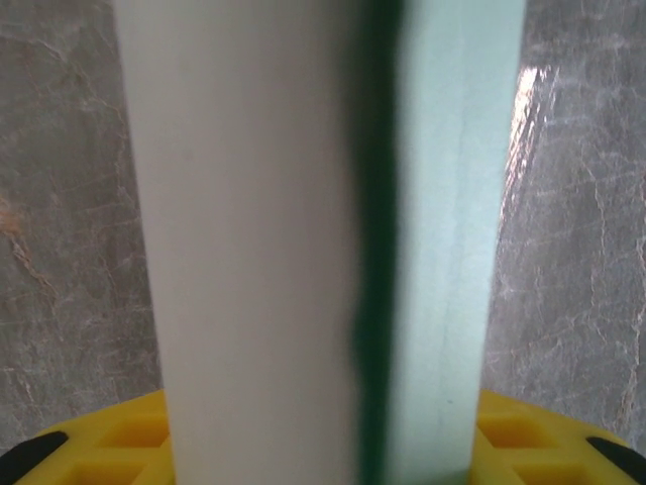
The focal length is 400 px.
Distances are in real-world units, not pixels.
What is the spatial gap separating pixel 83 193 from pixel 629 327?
0.757 feet

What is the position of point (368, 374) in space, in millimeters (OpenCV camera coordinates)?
(7, 18, 54)

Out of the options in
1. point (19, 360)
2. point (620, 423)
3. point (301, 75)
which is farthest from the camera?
point (620, 423)

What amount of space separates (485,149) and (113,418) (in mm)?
73

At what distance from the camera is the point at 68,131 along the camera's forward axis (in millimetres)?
141

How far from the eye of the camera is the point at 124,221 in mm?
149

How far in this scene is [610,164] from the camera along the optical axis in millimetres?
155

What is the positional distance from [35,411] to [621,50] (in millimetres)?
270

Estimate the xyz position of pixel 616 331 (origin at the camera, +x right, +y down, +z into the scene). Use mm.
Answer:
(130, 38, 171)

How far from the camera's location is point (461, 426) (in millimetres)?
57

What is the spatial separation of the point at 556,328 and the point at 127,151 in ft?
0.615

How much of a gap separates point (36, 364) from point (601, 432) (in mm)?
186

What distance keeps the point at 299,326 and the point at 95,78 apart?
133 mm

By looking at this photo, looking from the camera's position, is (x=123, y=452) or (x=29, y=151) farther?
(x=29, y=151)

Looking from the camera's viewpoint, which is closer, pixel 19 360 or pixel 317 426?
pixel 317 426

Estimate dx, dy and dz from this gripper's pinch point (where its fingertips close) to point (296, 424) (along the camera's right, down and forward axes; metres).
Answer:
(-0.004, -0.009, -0.038)

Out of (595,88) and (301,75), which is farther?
(595,88)

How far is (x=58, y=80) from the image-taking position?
0.451 ft

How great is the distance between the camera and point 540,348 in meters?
0.171

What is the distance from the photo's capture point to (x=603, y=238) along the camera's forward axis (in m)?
0.162

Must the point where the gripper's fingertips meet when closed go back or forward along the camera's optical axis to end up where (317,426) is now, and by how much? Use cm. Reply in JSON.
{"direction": "back", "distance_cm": 3.9}

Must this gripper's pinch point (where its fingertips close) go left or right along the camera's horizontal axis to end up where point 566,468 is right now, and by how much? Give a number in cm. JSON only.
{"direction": "right", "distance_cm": 3.5}

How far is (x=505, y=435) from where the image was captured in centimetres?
7.0

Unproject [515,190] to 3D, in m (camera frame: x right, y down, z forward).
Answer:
(0.078, -0.021, 0.155)

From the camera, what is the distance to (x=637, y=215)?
0.161m

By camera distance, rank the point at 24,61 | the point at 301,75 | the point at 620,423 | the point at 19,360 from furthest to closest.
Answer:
the point at 620,423, the point at 19,360, the point at 24,61, the point at 301,75

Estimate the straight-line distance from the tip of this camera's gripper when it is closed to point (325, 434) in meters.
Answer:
0.040
